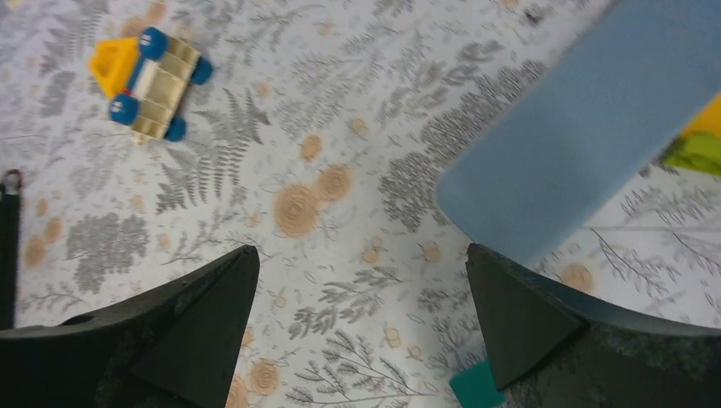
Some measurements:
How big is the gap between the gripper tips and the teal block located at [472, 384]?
150 millimetres
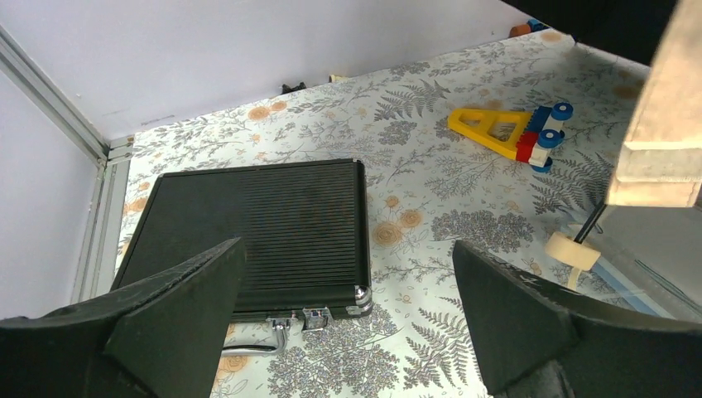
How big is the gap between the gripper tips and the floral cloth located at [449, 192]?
393 millimetres
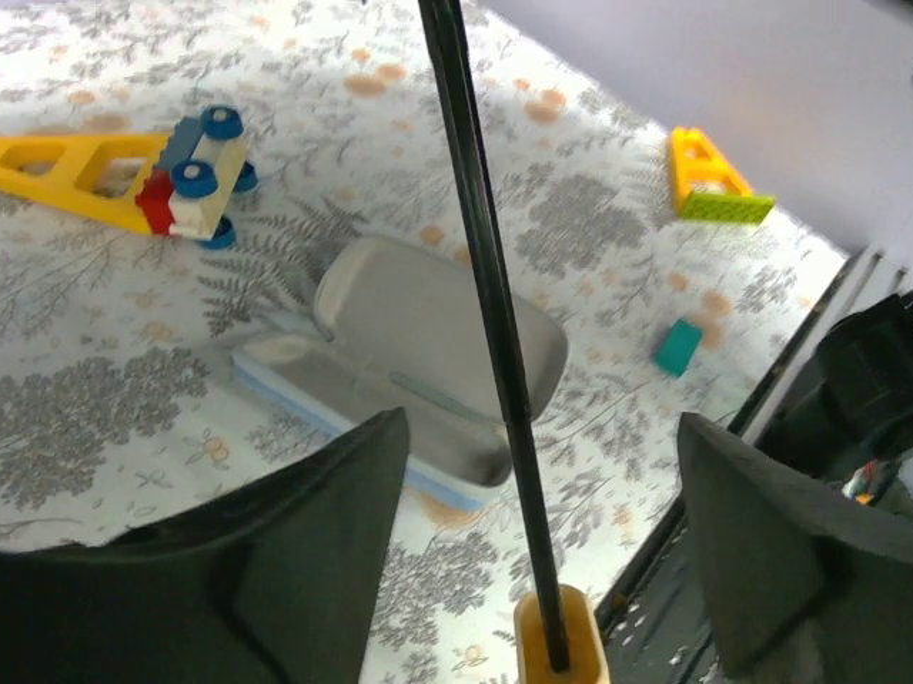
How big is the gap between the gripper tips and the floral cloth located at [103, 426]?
325 millimetres
